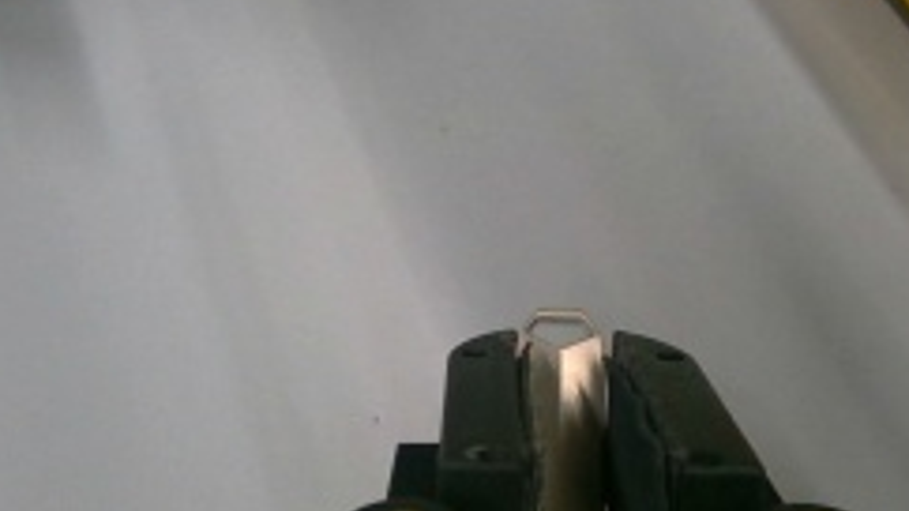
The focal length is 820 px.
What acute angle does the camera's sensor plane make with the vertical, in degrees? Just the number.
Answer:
61
